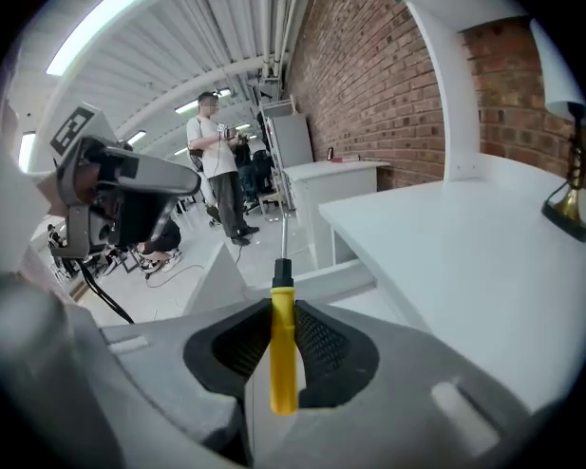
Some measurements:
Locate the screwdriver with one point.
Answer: column 282, row 342
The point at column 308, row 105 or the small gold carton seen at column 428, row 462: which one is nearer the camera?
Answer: Not in the image.
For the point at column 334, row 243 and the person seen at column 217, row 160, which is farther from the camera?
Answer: The person seen at column 217, row 160.
